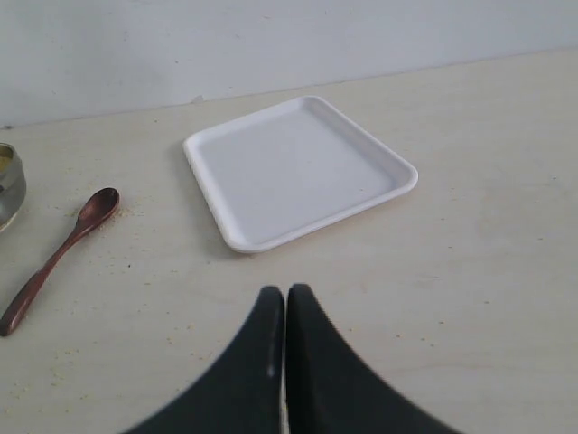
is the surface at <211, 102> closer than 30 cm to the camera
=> no
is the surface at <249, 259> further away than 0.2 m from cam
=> yes
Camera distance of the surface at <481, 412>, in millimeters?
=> around 254 mm
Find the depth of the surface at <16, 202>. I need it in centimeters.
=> around 48.6 cm
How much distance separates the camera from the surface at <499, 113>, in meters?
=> around 0.508 m
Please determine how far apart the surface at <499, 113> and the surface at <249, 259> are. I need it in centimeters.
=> around 33.4 cm
